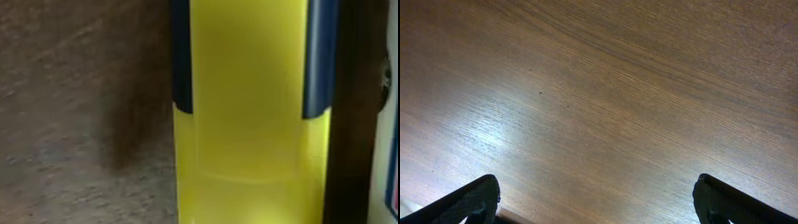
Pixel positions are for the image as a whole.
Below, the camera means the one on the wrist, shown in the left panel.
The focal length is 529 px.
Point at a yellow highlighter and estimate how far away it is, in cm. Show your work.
Position in the image: (246, 99)
Edges: (174, 117), (330, 117)
Span in the image = 330 - 174 = 156 px
Real span ≈ 2.3 cm
Distance = focal length · real span / span in the image = 529 · 2.3 / 156 = 7.8 cm
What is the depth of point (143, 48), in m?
0.091
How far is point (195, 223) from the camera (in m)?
0.085
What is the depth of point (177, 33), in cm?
7.3
